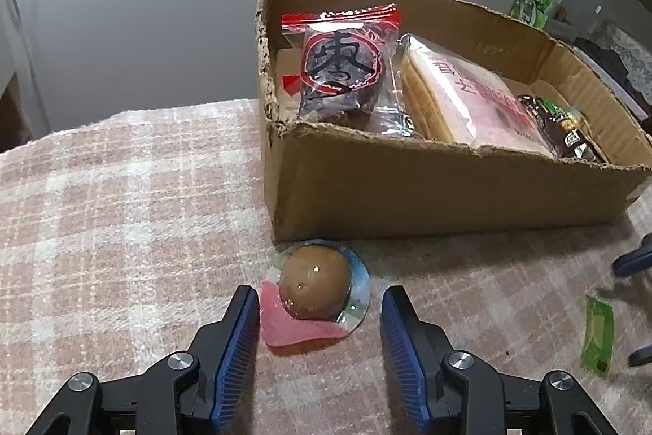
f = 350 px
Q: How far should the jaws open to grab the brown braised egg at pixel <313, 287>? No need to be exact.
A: 0.03 m
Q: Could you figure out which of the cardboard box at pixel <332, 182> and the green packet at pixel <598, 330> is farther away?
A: the green packet
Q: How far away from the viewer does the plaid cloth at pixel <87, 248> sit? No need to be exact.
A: 0.12 m
